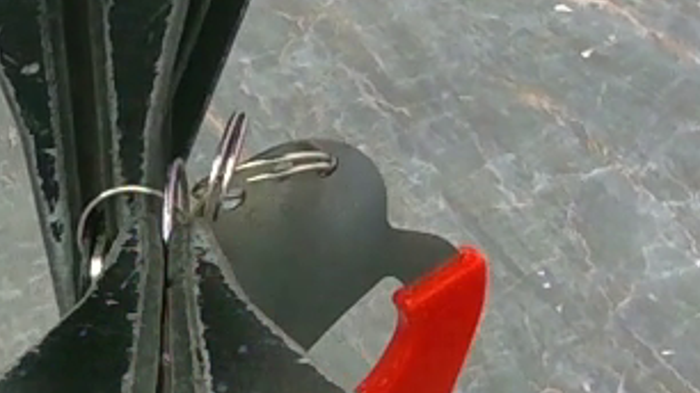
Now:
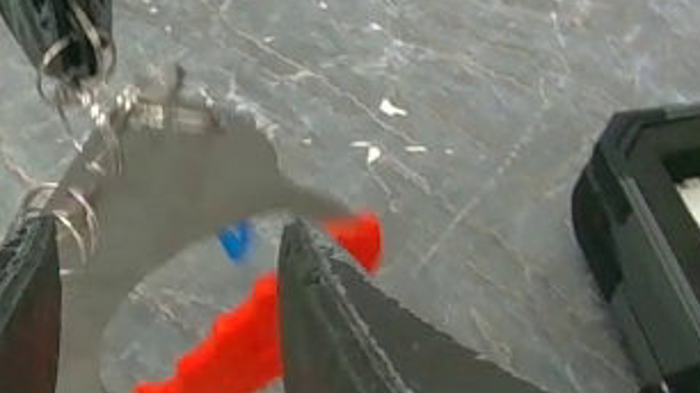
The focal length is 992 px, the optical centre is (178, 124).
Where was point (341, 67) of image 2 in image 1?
out of view
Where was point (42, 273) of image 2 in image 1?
on the gripper
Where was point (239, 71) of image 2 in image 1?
[629, 377]
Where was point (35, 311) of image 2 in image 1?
on the gripper
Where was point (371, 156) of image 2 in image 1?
out of view
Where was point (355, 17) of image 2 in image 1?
out of view
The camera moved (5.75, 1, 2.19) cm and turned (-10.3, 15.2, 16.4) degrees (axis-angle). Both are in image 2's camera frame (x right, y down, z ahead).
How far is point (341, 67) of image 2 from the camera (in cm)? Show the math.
Match in image 1: out of view, so can't triangulate
Estimated depth ≈ 42.7 cm
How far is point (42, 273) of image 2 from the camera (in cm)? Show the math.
Match in image 1: it moves with the camera, so can't triangulate
Estimated depth ≈ 12.4 cm
